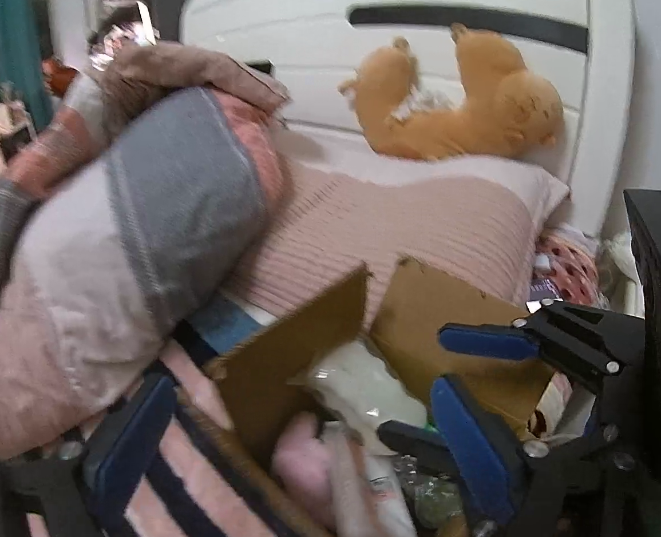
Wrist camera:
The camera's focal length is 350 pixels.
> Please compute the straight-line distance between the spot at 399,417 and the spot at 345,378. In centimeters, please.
4.6 cm
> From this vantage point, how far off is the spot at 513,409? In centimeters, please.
20.5 cm
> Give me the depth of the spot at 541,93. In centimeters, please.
43.6 cm
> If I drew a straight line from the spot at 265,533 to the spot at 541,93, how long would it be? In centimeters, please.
67.2 cm
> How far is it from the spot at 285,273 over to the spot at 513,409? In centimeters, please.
32.0 cm
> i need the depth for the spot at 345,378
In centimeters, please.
22.8 cm
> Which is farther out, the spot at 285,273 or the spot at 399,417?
The spot at 285,273
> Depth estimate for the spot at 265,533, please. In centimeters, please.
23.3 cm
